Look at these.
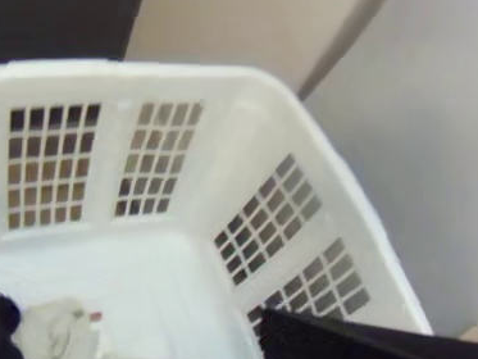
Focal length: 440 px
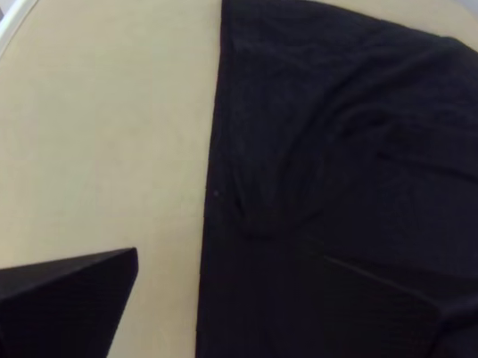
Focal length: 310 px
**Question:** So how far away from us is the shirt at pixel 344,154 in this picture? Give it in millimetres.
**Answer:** About 211 mm.

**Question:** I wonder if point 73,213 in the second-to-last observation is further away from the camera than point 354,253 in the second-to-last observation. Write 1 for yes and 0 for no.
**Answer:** 1

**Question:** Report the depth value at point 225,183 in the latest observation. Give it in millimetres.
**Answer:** About 195 mm.

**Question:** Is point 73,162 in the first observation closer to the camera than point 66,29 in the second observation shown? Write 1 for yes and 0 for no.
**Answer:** 0

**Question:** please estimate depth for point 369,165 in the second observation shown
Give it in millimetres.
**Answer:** About 211 mm.

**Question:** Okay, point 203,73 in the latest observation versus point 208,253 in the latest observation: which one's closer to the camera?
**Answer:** Point 208,253 in the latest observation.

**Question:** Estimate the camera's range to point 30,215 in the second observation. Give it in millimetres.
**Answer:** About 173 mm.

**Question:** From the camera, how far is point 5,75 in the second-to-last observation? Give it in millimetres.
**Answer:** About 371 mm.

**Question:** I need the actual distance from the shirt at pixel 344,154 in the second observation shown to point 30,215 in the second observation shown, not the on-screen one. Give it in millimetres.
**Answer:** About 224 mm.

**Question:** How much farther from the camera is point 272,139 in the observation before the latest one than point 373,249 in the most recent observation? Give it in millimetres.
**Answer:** 354 mm.

